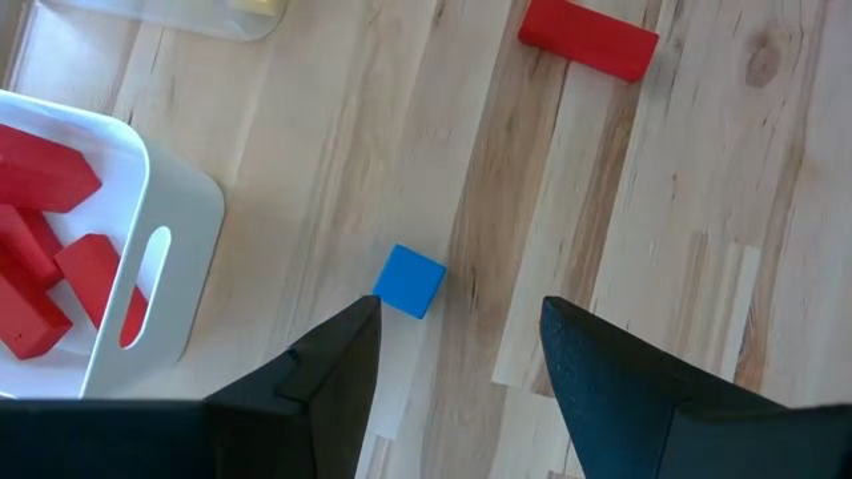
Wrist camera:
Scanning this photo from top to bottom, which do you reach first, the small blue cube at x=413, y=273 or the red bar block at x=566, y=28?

The red bar block.

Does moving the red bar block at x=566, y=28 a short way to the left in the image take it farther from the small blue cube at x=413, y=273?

No.

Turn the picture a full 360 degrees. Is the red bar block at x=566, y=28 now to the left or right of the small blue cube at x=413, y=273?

Right.

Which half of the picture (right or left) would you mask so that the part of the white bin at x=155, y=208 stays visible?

Right.

